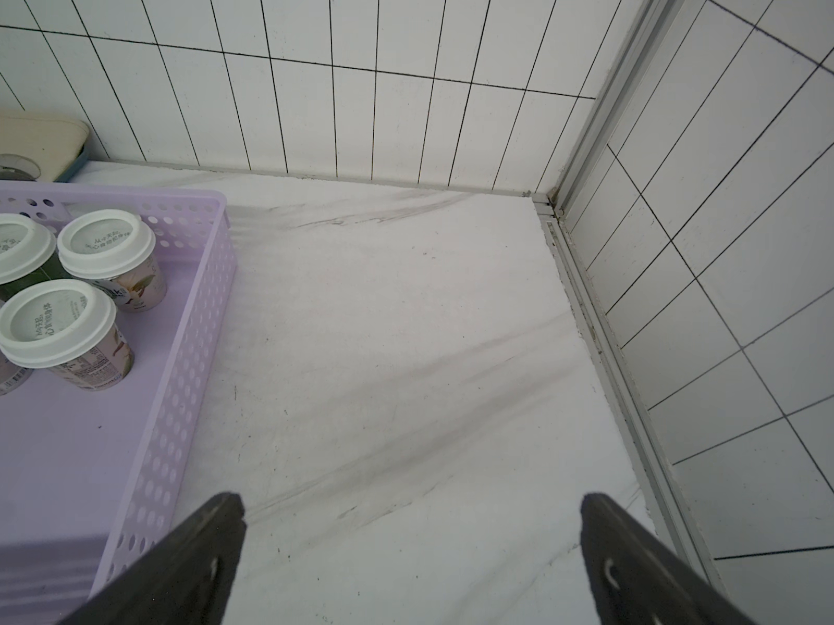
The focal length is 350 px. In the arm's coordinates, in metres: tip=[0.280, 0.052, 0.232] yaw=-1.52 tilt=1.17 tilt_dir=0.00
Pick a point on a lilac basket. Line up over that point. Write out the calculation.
Lilac basket: pixel (55, 465)
Going straight down, the gripper lands at: (375, 585)
Offset right in the picture ≈ -0.259 m
Offset up in the picture ≈ 0.066 m
Picture right, in the arm's axes = (cos(yaw), sin(yaw)) = (cos(-1.52), sin(-1.52)) = (0.051, -0.999)
Picture up, in the arm's axes = (-sin(yaw), cos(yaw)) = (0.999, 0.051)
Move = offset right · picture right + offset up · picture up = -0.259 · (0.051, -0.999) + 0.066 · (0.999, 0.051) = (0.053, 0.262) m
New position = tip + move = (0.280, 0.052) + (0.053, 0.262) = (0.333, 0.314) m
Length of the move = √(0.053² + 0.262²) = 0.267 m
Lined up already (within 0.02 m)? 0.267 ≥ 0.02, so no
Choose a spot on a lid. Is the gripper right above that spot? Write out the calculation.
Lid: pixel (107, 241)
Going straight down, the gripper lands at: (375, 585)
Offset right in the picture ≈ -0.268 m
Offset up in the picture ≈ 0.228 m
Picture right, in the arm's axes = (cos(yaw), sin(yaw)) = (cos(-1.52), sin(-1.52)) = (0.051, -0.999)
Picture up, in the arm's axes = (-sin(yaw), cos(yaw)) = (0.999, 0.051)
Move = offset right · picture right + offset up · picture up = -0.268 · (0.051, -0.999) + 0.228 · (0.999, 0.051) = (0.214, 0.279) m
New position = tip + move = (0.280, 0.052) + (0.214, 0.279) = (0.494, 0.331) m
Length of the move = √(0.214² + 0.279²) = 0.352 m
Lined up (within 0.02 m)? 0.352 ≥ 0.02, so no
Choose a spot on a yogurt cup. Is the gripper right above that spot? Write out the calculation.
Yogurt cup: pixel (58, 333)
Going straight down, the gripper lands at: (375, 585)
Offset right in the picture ≈ -0.245 m
Offset up in the picture ≈ 0.128 m
Picture right, in the arm's axes = (cos(yaw), sin(yaw)) = (cos(-1.52), sin(-1.52)) = (0.051, -0.999)
Picture up, in the arm's axes = (-sin(yaw), cos(yaw)) = (0.999, 0.051)
Move = offset right · picture right + offset up · picture up = -0.245 · (0.051, -0.999) + 0.128 · (0.999, 0.051) = (0.115, 0.251) m
New position = tip + move = (0.280, 0.052) + (0.115, 0.251) = (0.395, 0.303) m
Length of the move = √(0.115² + 0.251²) = 0.276 m
Lined up (within 0.02 m)? 0.276 ≥ 0.02, so no
